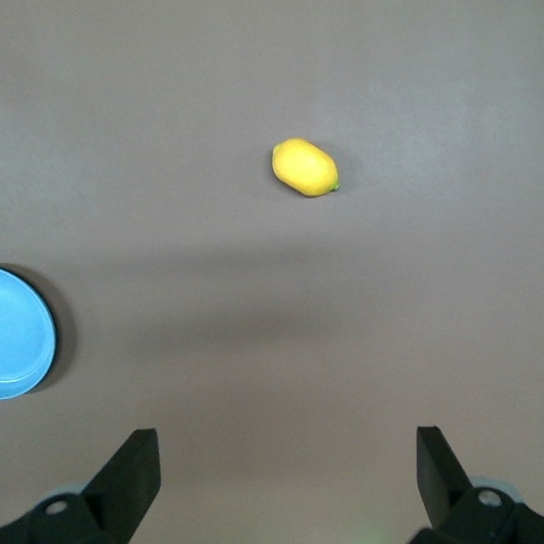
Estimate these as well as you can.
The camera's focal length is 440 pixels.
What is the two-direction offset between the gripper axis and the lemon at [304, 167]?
Move the gripper 0.2 cm to the left and 14.5 cm up.
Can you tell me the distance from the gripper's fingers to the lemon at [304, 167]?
About 41.5 cm straight-line.
